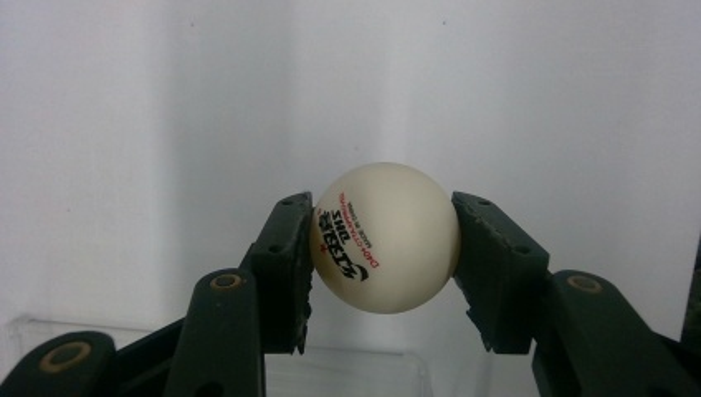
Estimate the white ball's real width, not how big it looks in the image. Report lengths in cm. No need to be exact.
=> 3
